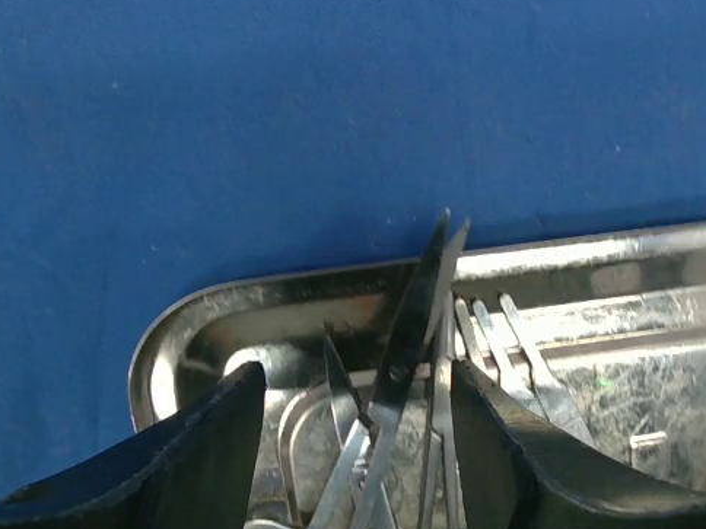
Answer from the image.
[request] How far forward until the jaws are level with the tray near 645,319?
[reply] Around 2.3 cm to go.
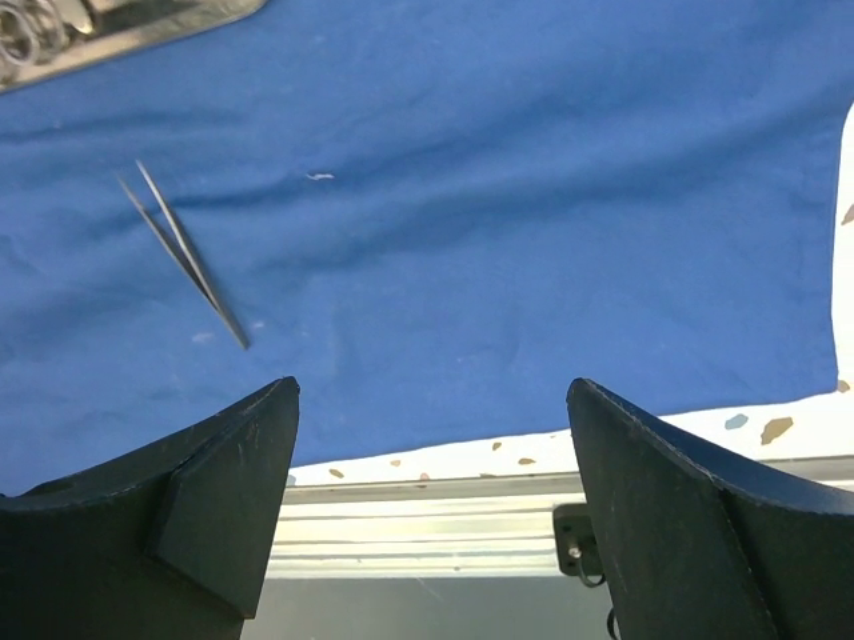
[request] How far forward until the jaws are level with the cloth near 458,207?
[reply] Around 14.3 cm to go.
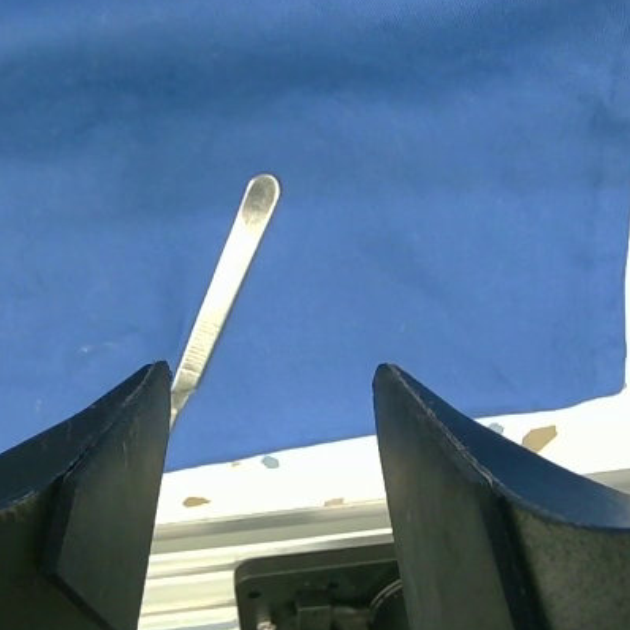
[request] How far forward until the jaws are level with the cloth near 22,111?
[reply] Around 8.1 cm to go.
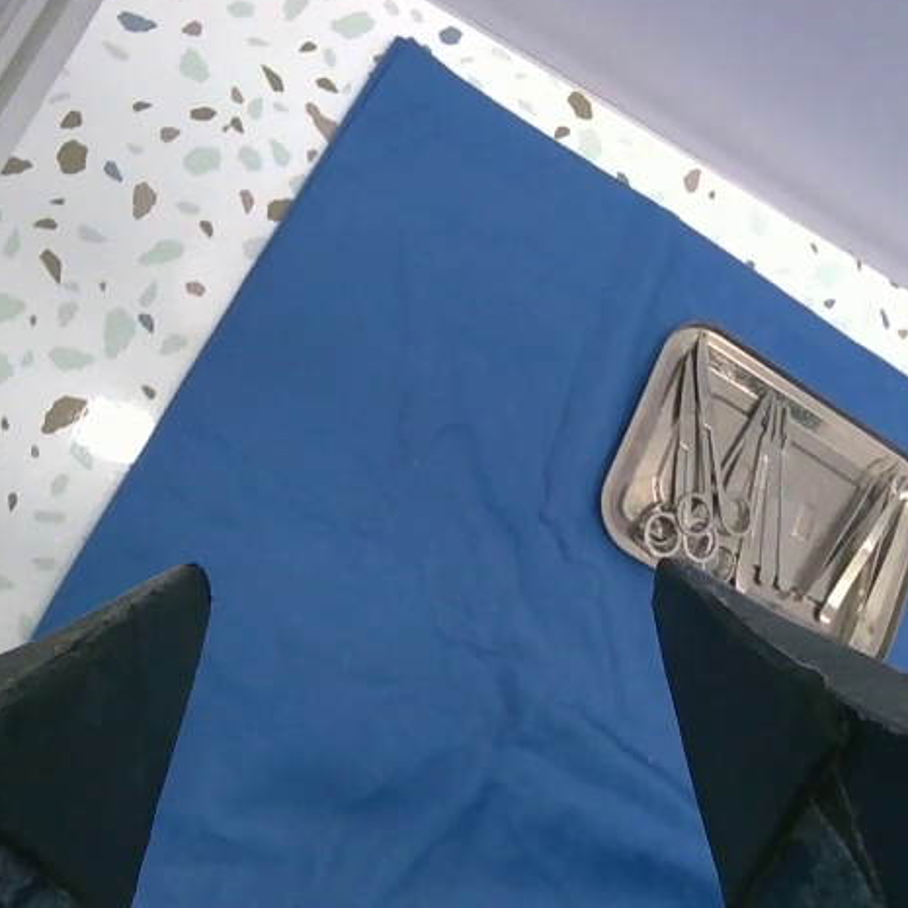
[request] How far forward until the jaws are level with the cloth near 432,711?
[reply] Around 9.0 cm to go.
